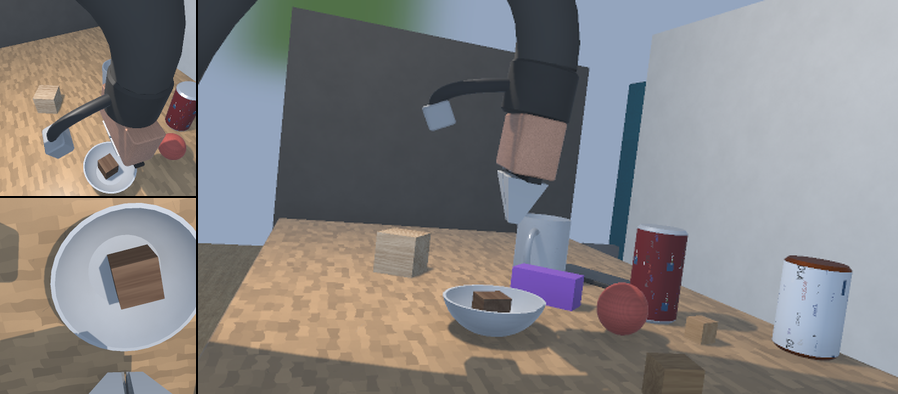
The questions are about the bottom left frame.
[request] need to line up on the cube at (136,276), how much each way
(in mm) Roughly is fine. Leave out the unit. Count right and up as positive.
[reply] (16, 6)
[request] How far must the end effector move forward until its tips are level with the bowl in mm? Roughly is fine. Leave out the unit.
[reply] 115
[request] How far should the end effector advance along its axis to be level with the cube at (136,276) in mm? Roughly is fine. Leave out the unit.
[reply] 86
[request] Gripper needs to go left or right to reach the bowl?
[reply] left
